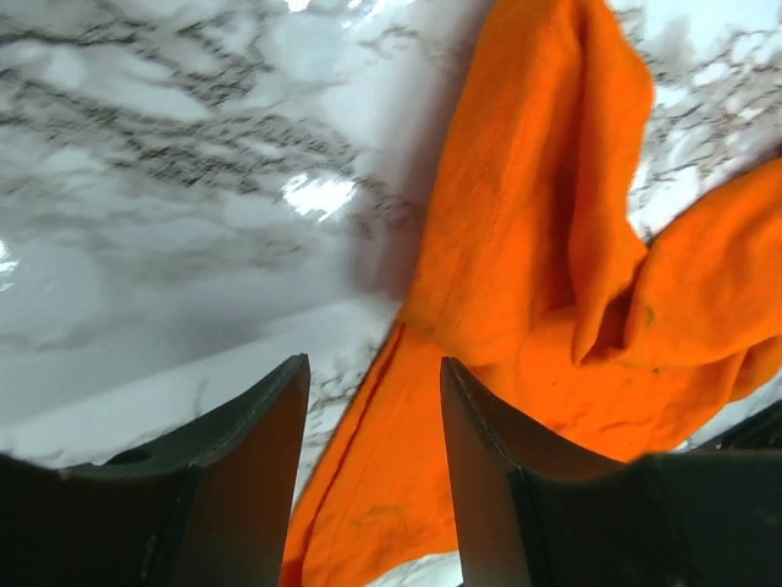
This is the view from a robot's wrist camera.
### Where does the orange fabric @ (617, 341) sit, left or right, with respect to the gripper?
right

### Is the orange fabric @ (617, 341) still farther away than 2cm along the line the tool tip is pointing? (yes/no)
Yes

